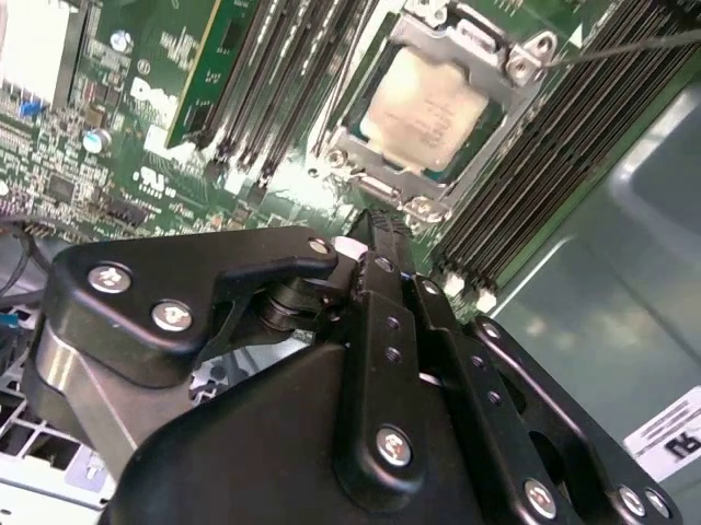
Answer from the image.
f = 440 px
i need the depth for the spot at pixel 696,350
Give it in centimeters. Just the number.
14
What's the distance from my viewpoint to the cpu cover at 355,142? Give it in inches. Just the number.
7
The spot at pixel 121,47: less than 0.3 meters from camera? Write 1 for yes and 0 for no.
1
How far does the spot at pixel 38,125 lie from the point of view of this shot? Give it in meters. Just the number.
0.19
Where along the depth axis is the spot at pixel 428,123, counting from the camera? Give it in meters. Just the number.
0.18
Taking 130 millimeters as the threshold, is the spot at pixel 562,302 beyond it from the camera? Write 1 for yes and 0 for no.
1
